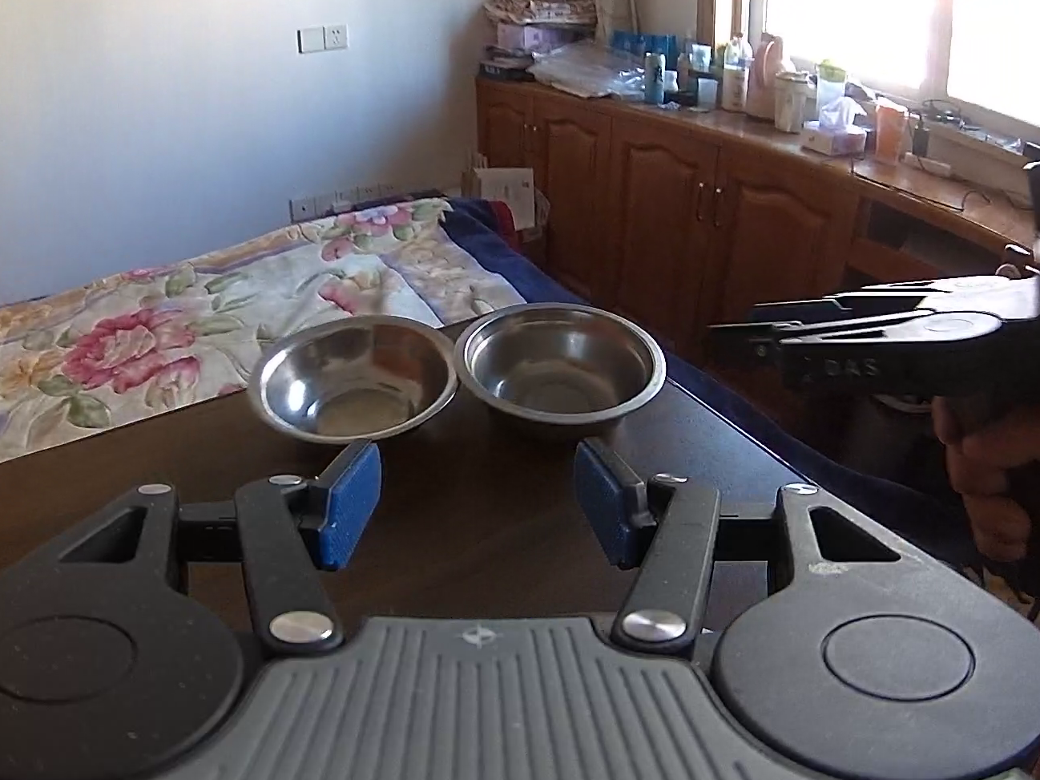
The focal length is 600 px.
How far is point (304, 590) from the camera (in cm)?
6.5
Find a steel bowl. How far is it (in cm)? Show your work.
Position in the image: (340, 381)
Opposite edges: (250, 397), (452, 364)
Apparent span = √((452 − 250)² + (397 − 364)²) = 205 px
True span ≈ 12.6 cm
Depth = focal length × true span ÷ apparent span = 600 × 12.6 ÷ 205 = 36.9 cm
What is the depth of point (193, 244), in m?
1.897
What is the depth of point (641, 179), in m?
1.549
